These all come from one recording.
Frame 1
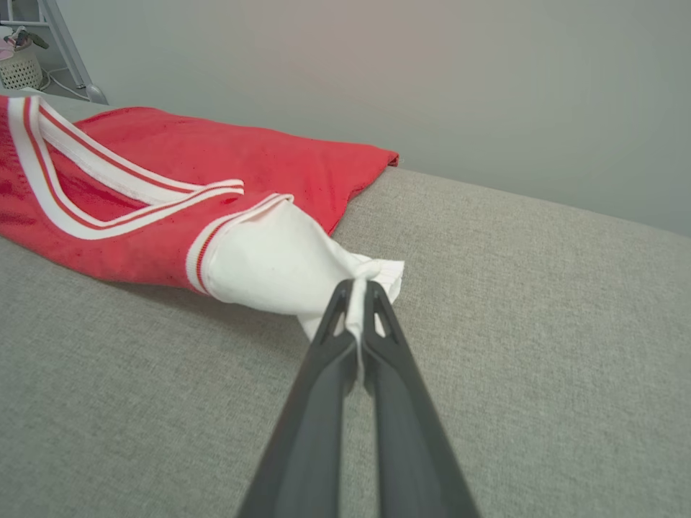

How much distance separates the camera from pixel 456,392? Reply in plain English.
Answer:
Its depth is about 193 mm.
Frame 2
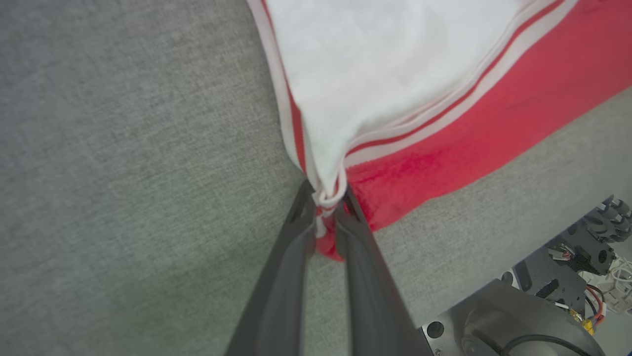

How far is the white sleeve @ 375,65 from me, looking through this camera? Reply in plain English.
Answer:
Its depth is about 93 mm.
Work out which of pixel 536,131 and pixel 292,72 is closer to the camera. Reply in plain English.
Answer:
Pixel 292,72 is closer.
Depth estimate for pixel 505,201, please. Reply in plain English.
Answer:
It's roughly 121 mm from the lens.
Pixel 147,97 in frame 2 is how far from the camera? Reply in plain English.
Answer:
Somewhere near 82 mm.
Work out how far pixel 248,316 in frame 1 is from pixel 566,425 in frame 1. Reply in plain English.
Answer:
Best guess: 188 mm.
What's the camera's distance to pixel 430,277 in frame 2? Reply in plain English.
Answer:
Looks like 120 mm.
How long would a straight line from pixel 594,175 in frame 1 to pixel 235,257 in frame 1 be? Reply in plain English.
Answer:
Around 500 mm.
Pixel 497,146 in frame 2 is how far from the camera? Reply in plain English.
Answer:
Pixel 497,146 in frame 2 sits about 113 mm away.
